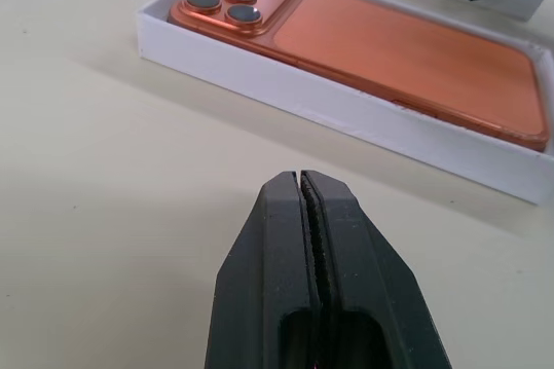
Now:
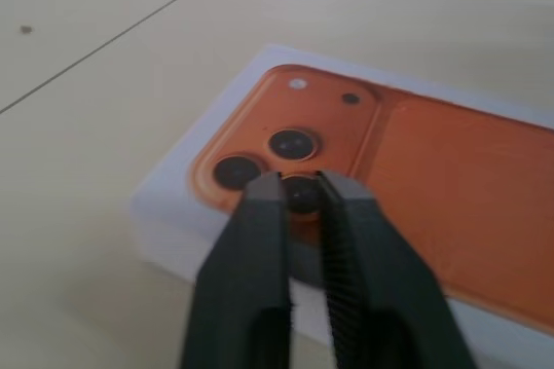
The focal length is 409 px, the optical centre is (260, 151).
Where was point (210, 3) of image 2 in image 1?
out of view
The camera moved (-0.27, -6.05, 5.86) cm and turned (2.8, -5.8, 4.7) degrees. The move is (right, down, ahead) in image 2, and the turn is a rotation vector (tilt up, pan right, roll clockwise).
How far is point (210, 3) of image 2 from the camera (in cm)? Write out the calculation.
Same point in image 1: out of view, so can't triangulate
Depth by eye: about 26.9 cm
